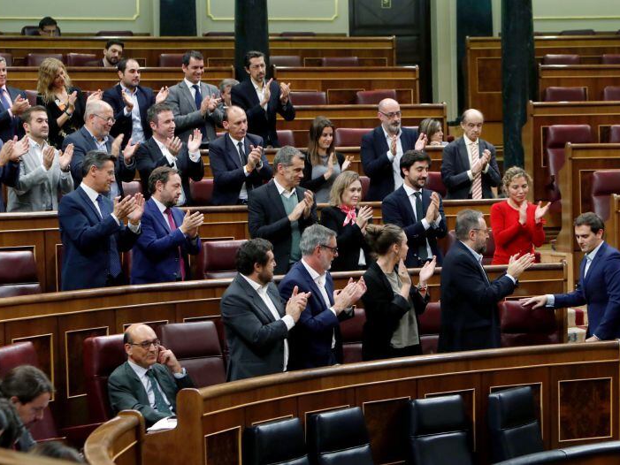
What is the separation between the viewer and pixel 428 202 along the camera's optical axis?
9.93 metres

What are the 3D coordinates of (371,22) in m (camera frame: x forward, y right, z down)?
(21.61, 0.60, -2.04)

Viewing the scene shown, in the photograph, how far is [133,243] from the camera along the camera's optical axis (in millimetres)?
8701

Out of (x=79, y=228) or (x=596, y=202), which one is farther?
(x=596, y=202)

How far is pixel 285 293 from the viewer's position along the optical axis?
7.93 meters

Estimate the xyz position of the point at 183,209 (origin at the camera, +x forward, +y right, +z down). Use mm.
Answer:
(9819, -558, -103)

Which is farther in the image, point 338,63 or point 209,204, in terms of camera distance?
point 338,63

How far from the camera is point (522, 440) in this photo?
795cm

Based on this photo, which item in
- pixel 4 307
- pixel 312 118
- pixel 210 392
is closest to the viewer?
pixel 210 392

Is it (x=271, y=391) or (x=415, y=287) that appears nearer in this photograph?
(x=271, y=391)

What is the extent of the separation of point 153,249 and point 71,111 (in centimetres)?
241

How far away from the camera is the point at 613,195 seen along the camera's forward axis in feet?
37.3

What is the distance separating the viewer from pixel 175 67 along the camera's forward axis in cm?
1639

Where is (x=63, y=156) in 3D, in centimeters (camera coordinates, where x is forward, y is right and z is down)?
(962, -107, -33)

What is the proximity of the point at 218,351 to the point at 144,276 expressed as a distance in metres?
0.94

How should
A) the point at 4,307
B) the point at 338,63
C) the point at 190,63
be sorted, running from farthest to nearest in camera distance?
the point at 338,63 → the point at 190,63 → the point at 4,307

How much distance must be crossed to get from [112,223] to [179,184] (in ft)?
2.20

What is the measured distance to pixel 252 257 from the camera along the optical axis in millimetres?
7496

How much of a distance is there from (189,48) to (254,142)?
24.5ft

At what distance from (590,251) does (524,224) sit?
77 cm

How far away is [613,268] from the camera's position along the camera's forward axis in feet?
29.8

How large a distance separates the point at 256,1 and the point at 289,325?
8289 mm

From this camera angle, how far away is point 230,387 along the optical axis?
22.1 ft
